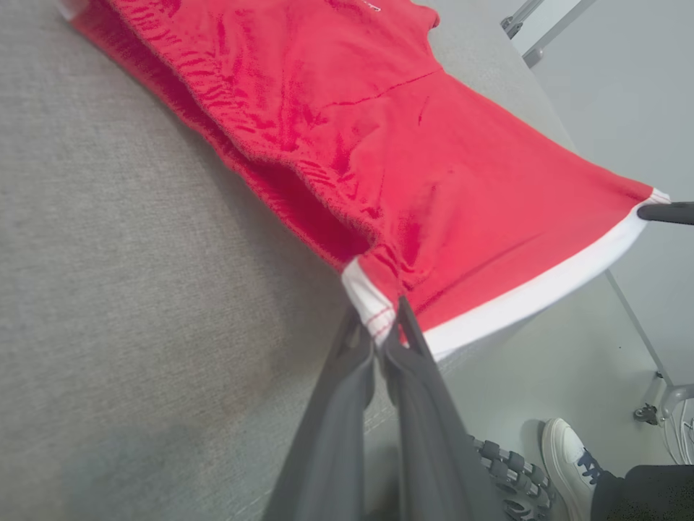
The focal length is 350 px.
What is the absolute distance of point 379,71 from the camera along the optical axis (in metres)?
0.220

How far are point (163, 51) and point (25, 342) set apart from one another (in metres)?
0.120

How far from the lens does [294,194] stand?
0.520 feet

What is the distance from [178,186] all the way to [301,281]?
0.231 feet

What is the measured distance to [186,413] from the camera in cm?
14.0

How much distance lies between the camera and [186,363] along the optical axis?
0.145 metres

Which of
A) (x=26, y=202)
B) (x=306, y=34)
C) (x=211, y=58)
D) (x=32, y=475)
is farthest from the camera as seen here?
(x=306, y=34)

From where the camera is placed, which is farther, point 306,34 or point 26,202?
point 306,34

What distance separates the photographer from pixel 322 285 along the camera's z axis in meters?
0.193

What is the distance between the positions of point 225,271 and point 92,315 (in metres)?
0.051

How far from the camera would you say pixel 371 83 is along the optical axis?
213 millimetres

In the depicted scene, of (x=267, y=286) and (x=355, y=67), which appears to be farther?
(x=355, y=67)

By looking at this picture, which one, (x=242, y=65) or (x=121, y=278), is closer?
(x=121, y=278)

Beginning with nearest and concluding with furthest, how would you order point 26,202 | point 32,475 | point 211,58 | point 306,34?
point 32,475 < point 26,202 < point 211,58 < point 306,34

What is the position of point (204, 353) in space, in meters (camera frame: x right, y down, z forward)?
(-0.058, 0.038, 0.150)

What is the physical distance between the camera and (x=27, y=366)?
119 mm

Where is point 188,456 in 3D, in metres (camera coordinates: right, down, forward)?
(-0.059, 0.074, 0.135)

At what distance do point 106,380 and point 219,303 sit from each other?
0.048 m

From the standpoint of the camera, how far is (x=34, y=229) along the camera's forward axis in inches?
5.14

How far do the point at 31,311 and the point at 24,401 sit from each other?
2.9cm

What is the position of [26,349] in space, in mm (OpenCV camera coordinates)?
(-103, 29, 120)

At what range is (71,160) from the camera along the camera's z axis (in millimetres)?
145

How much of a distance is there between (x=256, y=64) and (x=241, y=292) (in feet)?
0.351
